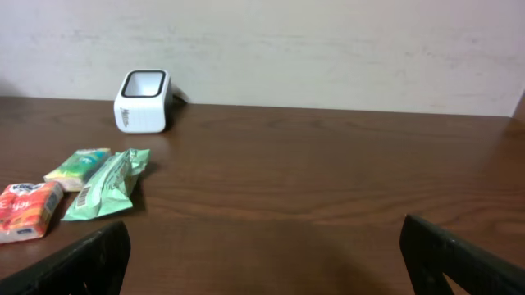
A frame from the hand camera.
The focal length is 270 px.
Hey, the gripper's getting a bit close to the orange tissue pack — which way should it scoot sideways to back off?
Right
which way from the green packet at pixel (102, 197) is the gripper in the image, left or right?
Right
